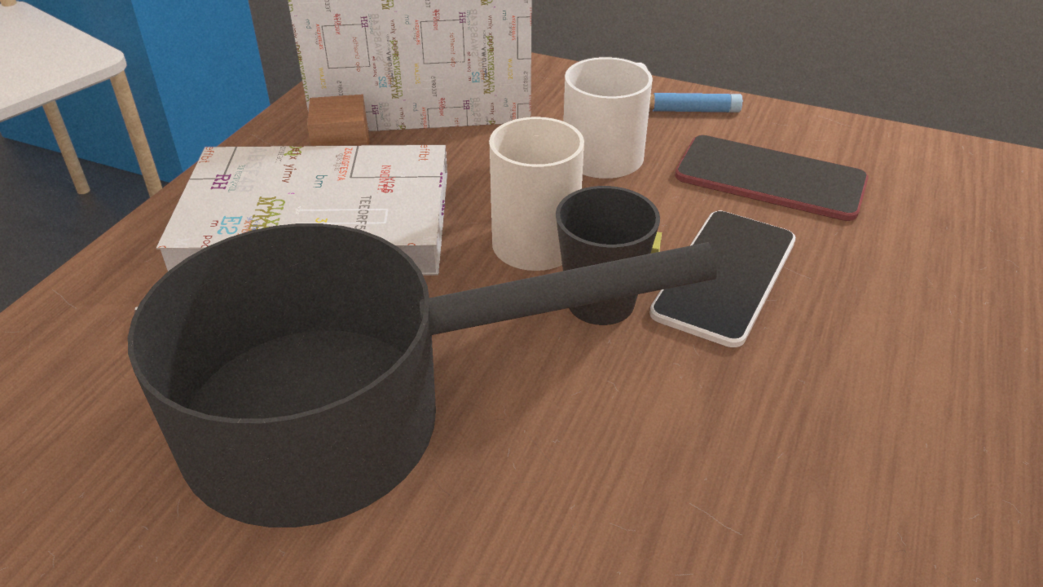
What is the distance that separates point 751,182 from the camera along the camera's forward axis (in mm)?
758

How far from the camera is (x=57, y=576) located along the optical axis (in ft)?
1.573

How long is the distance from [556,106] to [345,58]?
215mm

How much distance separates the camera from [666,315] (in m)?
0.628

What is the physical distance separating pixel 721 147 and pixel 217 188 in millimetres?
445

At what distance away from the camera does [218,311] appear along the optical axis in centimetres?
57.3

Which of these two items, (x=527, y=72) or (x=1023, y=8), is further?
(x=1023, y=8)

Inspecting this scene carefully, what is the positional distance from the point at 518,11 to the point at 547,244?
24.3 cm

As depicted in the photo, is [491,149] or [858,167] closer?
[491,149]

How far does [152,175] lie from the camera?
5.754ft

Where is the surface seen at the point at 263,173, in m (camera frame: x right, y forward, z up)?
(-0.217, 0.730, 0.101)

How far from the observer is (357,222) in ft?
2.221

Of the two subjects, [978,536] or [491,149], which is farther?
[491,149]

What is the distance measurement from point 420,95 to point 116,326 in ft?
1.133

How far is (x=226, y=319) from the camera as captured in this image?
581 millimetres

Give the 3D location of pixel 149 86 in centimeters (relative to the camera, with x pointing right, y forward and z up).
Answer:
(-82.1, 191.8, 45.8)

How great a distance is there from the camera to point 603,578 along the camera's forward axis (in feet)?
1.571
